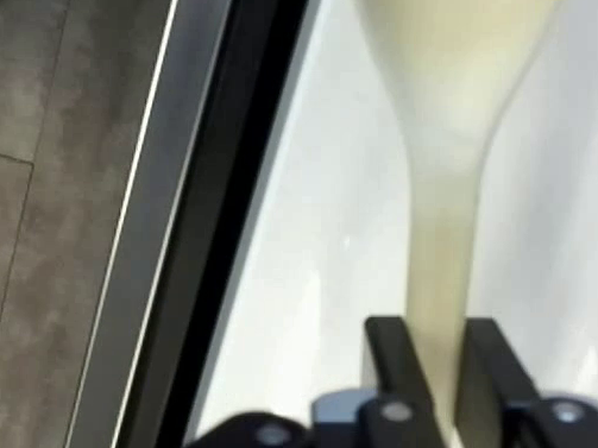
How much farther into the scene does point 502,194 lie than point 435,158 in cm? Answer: 11.3 cm
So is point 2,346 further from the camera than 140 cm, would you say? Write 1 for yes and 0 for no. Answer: 0
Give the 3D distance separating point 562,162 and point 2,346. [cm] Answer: 101.1 cm
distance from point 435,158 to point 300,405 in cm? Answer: 14.1 cm
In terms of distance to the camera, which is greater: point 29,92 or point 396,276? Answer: Point 29,92
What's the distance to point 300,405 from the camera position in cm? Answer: 26.2 cm
